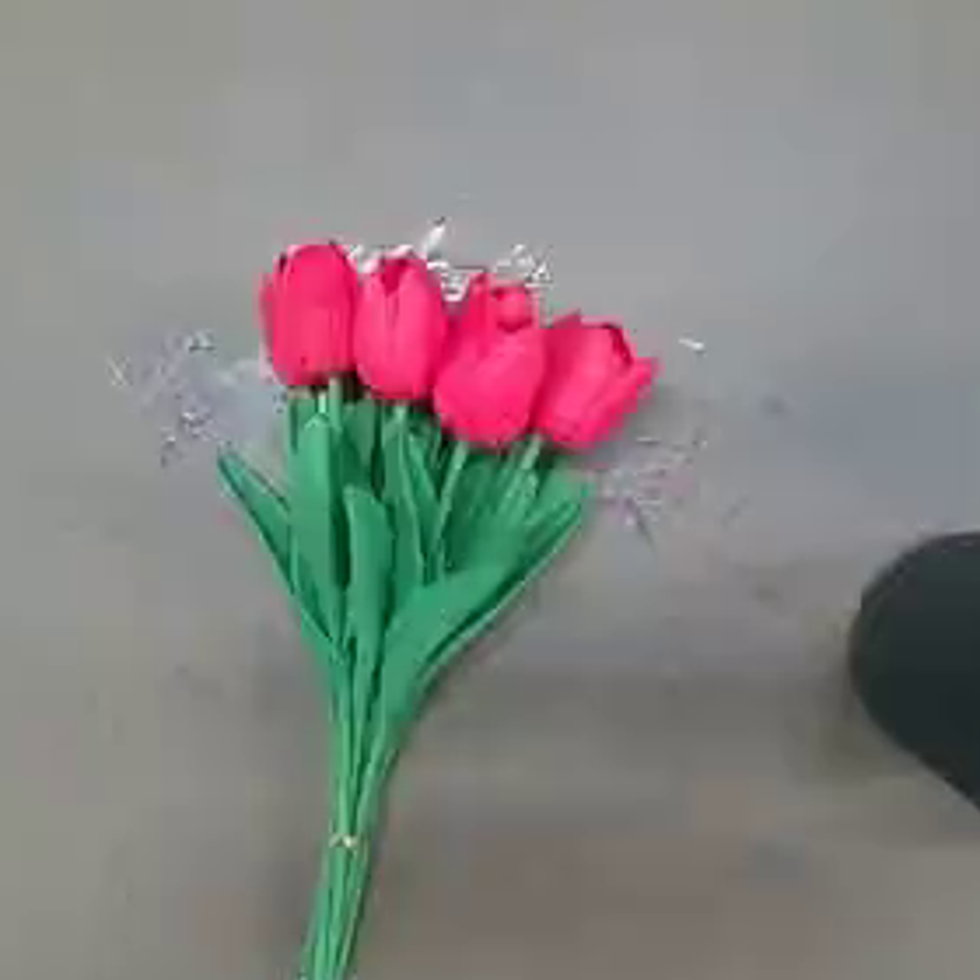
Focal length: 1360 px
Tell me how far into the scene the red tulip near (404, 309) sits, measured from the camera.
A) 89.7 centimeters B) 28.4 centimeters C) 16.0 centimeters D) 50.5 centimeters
D
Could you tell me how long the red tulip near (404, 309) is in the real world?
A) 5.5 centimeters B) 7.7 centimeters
A
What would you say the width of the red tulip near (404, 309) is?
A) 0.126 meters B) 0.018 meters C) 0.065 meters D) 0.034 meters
D
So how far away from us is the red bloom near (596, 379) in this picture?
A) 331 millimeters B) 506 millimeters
B
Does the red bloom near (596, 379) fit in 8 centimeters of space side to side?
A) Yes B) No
A
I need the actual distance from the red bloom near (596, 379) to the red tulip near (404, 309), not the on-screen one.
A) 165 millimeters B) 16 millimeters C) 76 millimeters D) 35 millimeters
C
